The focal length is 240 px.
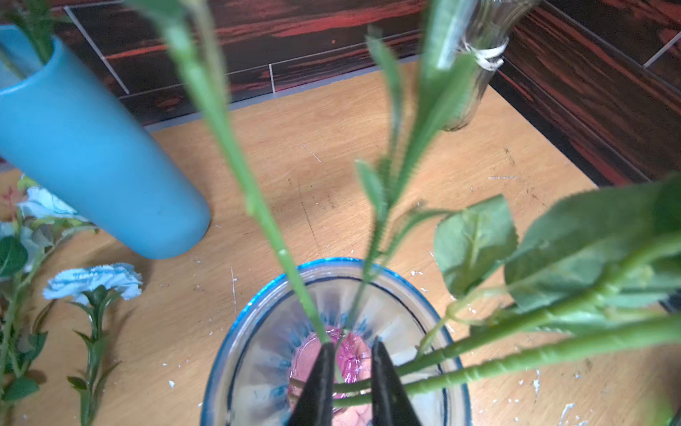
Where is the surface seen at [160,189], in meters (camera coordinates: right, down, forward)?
(-0.178, -0.022, 0.247)

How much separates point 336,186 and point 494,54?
0.980 ft

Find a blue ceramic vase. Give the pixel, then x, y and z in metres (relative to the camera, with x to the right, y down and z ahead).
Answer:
(88, 153), at (-0.189, -0.041, 0.189)

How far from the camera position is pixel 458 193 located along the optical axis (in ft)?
1.34

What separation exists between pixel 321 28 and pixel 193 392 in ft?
1.74

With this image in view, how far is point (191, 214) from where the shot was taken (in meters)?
0.29

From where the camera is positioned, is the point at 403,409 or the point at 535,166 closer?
the point at 403,409

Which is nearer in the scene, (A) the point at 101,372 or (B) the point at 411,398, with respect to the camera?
(B) the point at 411,398

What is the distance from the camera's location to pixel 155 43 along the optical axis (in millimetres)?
342

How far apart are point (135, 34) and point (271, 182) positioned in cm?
24.2

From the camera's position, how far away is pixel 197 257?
12.50 inches

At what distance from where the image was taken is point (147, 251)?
287 mm

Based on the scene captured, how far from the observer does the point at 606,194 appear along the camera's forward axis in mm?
69

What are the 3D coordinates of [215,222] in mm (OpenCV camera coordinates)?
(-173, 12, 342)

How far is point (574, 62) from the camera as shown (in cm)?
45.7

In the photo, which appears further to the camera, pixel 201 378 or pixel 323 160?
pixel 323 160

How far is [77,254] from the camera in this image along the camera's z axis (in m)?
0.30

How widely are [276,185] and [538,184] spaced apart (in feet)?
1.54
